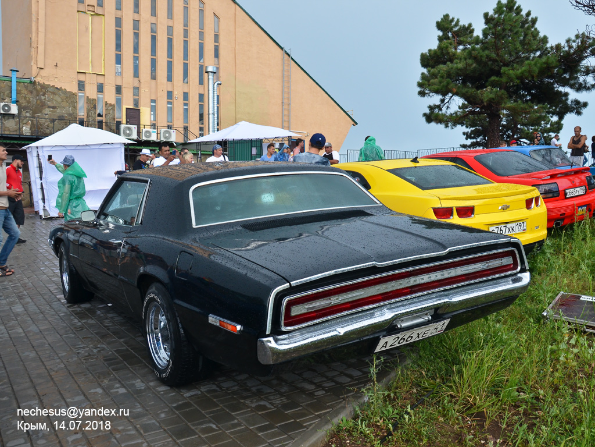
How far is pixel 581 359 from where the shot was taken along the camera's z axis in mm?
3809

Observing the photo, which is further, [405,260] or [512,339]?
[512,339]

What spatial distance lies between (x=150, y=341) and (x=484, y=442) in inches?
90.9

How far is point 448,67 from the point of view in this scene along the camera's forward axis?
27.5m

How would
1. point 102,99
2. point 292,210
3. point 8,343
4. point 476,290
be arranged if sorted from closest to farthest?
1. point 476,290
2. point 292,210
3. point 8,343
4. point 102,99

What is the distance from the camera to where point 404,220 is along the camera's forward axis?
4059 millimetres

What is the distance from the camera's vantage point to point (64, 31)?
1144 inches

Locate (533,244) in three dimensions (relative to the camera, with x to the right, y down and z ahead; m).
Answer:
(2.59, 0.23, 6.01)

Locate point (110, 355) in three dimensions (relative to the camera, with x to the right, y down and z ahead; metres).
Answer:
(-1.52, 1.07, 4.43)

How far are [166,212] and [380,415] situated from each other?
2.03 meters

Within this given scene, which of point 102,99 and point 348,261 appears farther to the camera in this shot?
point 102,99

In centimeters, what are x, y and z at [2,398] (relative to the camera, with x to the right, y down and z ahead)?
(-198, 117, 367)

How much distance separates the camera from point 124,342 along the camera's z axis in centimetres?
475

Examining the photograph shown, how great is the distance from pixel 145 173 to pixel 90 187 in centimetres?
1380

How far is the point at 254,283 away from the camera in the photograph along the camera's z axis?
2.84 m

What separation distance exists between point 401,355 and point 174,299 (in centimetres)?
181

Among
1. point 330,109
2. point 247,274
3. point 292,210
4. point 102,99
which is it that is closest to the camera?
point 247,274

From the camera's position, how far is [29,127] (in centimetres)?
2650

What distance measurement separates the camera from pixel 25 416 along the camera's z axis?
3.40 m

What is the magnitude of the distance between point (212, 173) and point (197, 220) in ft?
1.76

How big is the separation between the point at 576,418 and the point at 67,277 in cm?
513

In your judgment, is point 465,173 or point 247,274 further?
point 465,173

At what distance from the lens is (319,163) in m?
7.27
